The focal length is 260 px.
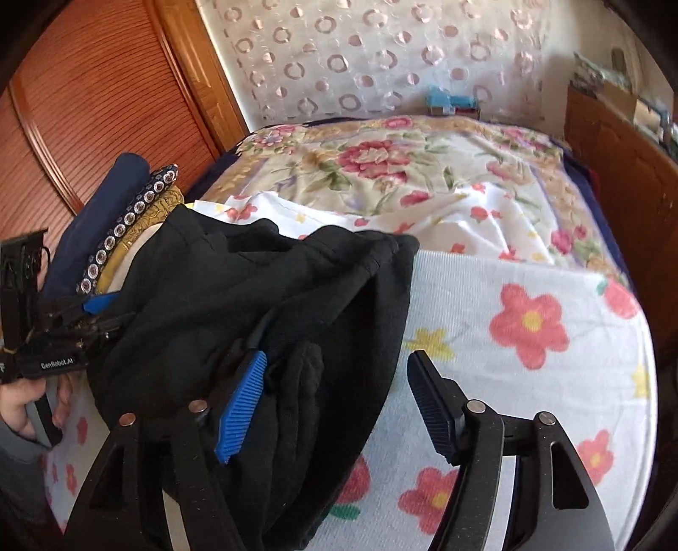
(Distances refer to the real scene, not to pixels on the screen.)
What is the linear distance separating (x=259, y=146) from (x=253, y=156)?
0.123 m

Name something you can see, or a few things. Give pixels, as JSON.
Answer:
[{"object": "garment", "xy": [237, 297]}, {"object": "wooden wardrobe", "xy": [93, 93]}]

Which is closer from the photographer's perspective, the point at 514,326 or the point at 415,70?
the point at 514,326

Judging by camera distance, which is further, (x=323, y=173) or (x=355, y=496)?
(x=323, y=173)

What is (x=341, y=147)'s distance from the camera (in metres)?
1.023

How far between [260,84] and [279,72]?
0.623 feet

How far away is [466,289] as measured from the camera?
24.4cm

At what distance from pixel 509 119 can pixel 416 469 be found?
1.905 meters

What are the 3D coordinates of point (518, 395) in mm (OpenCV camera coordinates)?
(151, 85, 172)

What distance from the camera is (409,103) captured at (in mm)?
1356

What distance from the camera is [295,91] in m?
1.473

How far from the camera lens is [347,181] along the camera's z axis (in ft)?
2.744

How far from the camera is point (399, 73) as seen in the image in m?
1.203

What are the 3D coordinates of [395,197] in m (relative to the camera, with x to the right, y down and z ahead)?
(0.174, -0.280, 0.744)

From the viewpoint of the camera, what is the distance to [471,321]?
0.221 meters

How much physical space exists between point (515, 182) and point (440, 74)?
1035 millimetres

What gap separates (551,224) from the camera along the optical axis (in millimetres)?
575

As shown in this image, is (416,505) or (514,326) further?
(514,326)
